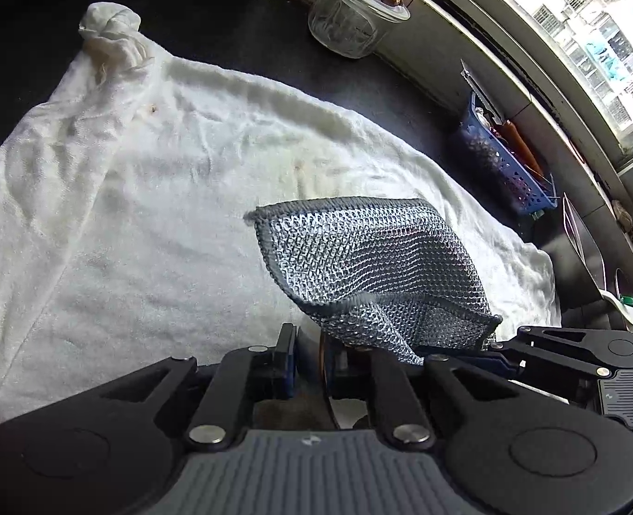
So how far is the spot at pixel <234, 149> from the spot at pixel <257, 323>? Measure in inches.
4.6 inches
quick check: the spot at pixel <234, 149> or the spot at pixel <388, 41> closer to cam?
the spot at pixel <234, 149>
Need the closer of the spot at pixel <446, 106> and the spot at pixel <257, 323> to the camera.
the spot at pixel <257, 323>
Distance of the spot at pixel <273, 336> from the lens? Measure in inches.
7.3 inches
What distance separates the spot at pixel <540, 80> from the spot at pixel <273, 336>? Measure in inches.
18.9 inches
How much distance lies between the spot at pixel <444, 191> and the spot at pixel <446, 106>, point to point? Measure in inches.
6.9 inches
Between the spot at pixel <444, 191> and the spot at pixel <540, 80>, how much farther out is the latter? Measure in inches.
1.9 inches
